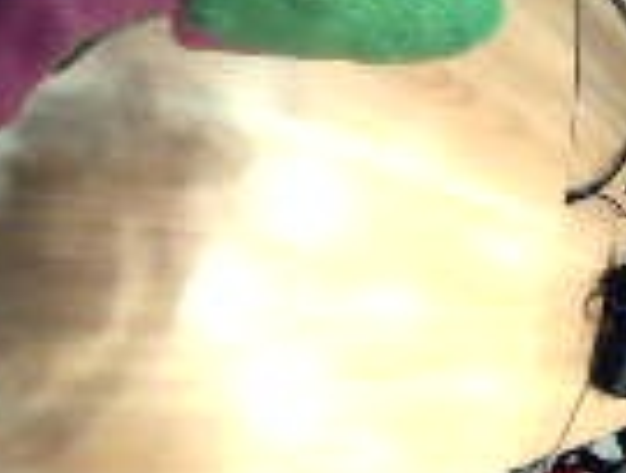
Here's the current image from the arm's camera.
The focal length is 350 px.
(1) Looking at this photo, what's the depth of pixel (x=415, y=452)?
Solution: That's 8.9 inches.
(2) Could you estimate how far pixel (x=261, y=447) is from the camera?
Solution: Approximately 7.5 inches.
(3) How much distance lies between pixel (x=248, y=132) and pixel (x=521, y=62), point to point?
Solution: Straight line: 9.4 inches.
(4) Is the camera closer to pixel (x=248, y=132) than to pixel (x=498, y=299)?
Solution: yes
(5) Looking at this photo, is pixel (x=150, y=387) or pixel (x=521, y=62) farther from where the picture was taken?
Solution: Pixel (x=521, y=62), it's more distant.
